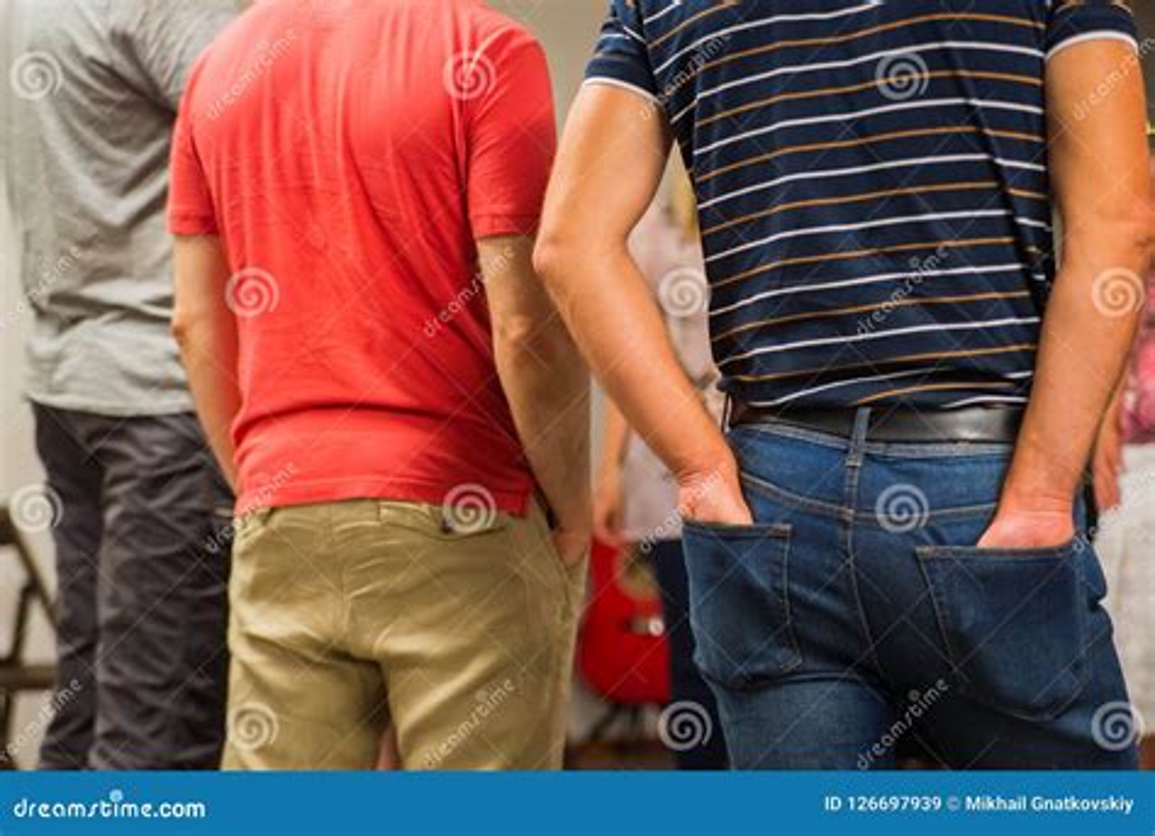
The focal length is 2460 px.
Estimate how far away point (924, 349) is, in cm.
218.5
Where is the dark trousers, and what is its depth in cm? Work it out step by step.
Position in the image: (900, 617)
Opposite edges: (685, 530), (1139, 725)
Span in the image = √((1139 - 685)² + (725 - 530)²) = 494 px
True span ≈ 43.8 cm
Depth = focal length · true span / span in the image = 2460 · 43.8 / 494 = 218.1 cm
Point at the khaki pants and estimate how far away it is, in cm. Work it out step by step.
Position in the image: (398, 639)
Opposite edges: (230, 637), (573, 639)
Span in the image = √((573 - 230)² + (639 - 637)²) = 343 px
True span ≈ 36.3 cm
Depth = focal length · true span / span in the image = 2460 · 36.3 / 343 = 260.3 cm
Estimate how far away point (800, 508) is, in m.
2.185
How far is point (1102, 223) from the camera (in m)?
2.175
